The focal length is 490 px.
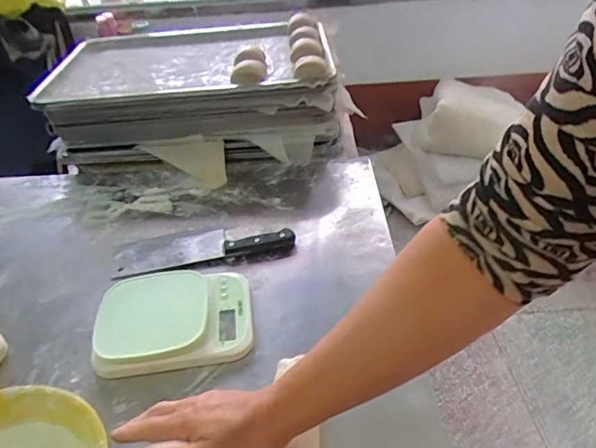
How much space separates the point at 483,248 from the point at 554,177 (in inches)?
3.17

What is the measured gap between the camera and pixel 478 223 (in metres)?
0.34

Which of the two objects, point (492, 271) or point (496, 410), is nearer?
point (492, 271)

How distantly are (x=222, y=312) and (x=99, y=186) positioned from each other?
45.7 centimetres

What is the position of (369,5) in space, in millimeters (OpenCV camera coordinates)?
(308, -941, 2120)

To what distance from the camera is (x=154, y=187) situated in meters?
0.93

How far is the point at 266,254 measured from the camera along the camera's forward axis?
74.7 centimetres

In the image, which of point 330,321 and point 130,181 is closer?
point 330,321

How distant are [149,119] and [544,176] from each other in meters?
0.84

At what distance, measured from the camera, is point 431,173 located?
2023 mm

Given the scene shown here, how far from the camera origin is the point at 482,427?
130.3 centimetres

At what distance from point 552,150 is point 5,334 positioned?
26.79 inches

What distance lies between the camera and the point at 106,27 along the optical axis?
2.15 meters

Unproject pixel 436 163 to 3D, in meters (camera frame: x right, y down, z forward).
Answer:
(0.576, -0.250, 2.041)

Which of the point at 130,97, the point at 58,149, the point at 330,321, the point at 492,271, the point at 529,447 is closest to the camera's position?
the point at 492,271

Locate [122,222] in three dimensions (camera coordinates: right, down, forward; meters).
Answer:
(-0.303, -0.002, 0.847)

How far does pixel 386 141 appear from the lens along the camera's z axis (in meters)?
2.29

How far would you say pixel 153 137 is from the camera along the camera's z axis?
1001 mm

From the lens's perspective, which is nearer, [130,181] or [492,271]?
[492,271]

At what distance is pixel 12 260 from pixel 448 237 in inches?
27.68

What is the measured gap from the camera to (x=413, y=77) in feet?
7.18

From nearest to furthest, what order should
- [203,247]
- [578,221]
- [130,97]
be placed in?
[578,221] < [203,247] < [130,97]

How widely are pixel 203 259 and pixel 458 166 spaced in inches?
58.61
